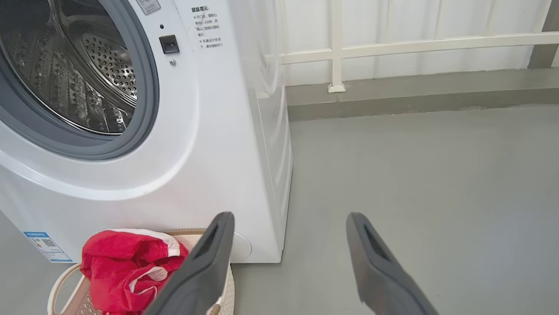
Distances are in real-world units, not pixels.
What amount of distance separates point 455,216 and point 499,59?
0.971m

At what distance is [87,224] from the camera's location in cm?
57.8

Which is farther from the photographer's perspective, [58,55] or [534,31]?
[534,31]

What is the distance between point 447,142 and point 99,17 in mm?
1014

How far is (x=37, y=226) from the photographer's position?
598 mm

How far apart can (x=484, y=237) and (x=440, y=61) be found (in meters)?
0.925

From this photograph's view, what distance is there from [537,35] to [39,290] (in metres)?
1.793

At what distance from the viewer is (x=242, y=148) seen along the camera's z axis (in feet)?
1.441

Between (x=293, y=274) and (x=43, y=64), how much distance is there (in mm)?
680

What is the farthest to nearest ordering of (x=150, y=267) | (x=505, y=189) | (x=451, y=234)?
(x=505, y=189), (x=451, y=234), (x=150, y=267)

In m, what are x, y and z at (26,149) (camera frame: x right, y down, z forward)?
(-0.456, -0.015, 0.505)

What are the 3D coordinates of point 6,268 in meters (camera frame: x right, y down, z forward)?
(-0.721, 0.291, 0.711)

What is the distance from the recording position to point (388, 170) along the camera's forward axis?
82.8cm

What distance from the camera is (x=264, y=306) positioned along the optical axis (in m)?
0.525

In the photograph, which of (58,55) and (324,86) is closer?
(58,55)

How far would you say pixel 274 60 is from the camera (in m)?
0.604

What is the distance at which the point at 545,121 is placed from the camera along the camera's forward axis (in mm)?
922

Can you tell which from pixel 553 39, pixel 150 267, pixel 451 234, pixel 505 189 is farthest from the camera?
pixel 553 39

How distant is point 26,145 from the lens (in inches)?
19.68

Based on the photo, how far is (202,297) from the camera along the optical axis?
0.068m

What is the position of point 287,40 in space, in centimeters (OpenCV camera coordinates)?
(3.2, -46.8, 116.7)

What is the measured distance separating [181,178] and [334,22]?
0.909m

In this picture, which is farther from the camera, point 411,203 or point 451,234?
point 411,203
